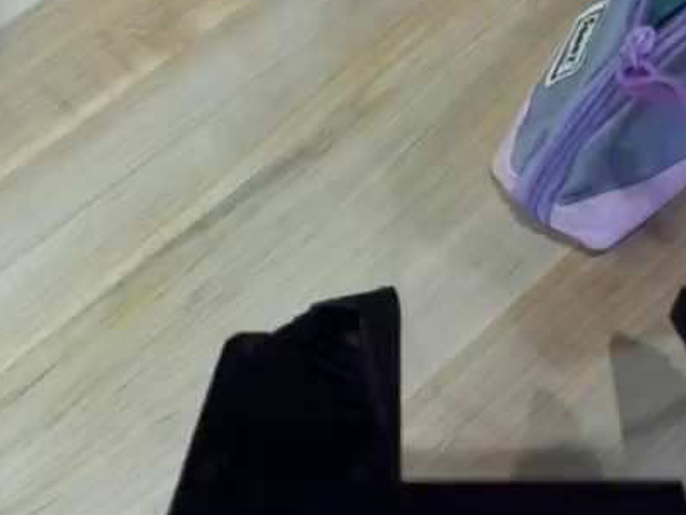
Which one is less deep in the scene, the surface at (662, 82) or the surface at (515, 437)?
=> The surface at (662, 82) is nearer.
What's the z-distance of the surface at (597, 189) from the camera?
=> It's 25 cm away.
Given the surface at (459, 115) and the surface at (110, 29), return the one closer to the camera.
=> Closer: the surface at (459, 115)
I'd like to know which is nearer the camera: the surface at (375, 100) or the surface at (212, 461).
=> The surface at (212, 461), I think.
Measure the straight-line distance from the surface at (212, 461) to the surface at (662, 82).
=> approx 19 cm
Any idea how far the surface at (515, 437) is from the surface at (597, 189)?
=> It comes to 11 cm.
